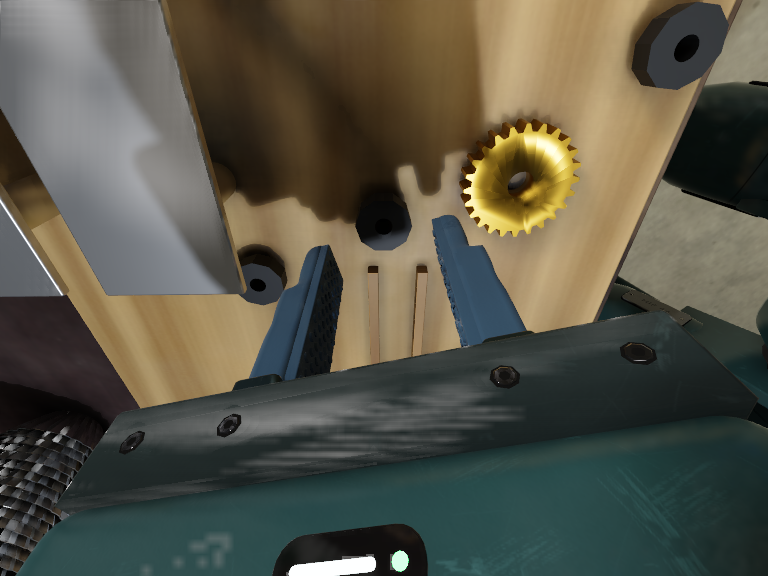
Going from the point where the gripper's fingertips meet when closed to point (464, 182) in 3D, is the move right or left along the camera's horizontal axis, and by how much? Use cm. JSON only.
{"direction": "right", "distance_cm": 3.9}

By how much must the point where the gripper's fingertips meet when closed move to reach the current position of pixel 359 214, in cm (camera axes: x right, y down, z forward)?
(-1.2, -1.9, 1.7)

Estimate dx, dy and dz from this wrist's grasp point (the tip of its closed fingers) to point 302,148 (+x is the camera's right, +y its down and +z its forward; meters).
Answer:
(-0.039, -0.050, 0.013)

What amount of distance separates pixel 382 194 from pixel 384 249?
27 mm

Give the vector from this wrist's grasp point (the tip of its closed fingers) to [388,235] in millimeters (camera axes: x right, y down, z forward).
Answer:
(2, -10, 23)

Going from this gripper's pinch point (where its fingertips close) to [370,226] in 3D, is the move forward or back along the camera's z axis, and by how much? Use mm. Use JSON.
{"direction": "forward", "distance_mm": 20}

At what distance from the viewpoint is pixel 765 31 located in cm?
84.4

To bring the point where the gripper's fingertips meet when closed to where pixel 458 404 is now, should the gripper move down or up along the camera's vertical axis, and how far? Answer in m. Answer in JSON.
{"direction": "down", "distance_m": 0.035}

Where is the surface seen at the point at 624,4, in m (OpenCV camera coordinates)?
(0.093, -0.110, 0.136)

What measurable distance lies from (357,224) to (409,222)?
1.00 inches

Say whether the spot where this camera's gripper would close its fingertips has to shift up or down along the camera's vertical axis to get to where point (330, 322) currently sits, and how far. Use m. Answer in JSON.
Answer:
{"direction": "down", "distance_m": 0.028}

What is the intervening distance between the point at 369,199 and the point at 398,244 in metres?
0.027

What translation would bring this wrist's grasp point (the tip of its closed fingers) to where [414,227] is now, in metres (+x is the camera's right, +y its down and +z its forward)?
(0.016, -0.017, 0.037)

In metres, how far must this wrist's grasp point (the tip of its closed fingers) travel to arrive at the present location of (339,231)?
0.048

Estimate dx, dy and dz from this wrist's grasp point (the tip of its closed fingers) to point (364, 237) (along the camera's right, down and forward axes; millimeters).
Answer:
(-10, -9, 24)

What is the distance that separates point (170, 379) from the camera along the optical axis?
0.841 ft

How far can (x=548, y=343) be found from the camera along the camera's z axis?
6.1 centimetres

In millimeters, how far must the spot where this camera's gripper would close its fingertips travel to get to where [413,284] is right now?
63

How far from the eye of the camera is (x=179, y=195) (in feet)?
0.374

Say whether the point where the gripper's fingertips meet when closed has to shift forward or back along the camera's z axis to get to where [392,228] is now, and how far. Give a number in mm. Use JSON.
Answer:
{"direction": "forward", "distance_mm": 21}
